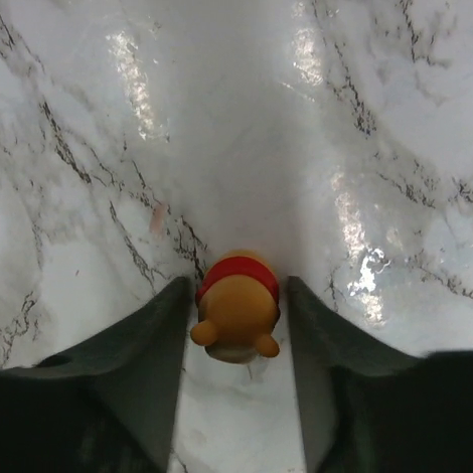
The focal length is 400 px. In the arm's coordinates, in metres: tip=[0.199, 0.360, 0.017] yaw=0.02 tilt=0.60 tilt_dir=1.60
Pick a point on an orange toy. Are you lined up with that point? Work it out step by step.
Orange toy: pixel (238, 296)
Going straight down, the gripper lands at: (237, 285)
Offset right in the image ~ 0.002 m
Offset up in the image ~ 0.011 m (measured parallel to the ground, though from here the point appears below the landing spot)
Image right, in the arm's axes = (cos(yaw), sin(yaw)) = (cos(0.02), sin(0.02)) = (1.000, 0.020)
Image up, in the arm's axes = (-sin(yaw), cos(yaw)) = (-0.020, 1.000)
Move = offset right * image right + offset up * image up = 0.002 * (1.000, 0.020) + 0.011 * (-0.020, 1.000) = (0.002, 0.011) m
Target = tip + move = (0.199, 0.360) + (0.002, 0.011) = (0.201, 0.371) m
Length of the move = sqrt(0.002**2 + 0.011**2) = 0.011 m
Lined up (within 0.02 m)? 0.011 < 0.02, so yes
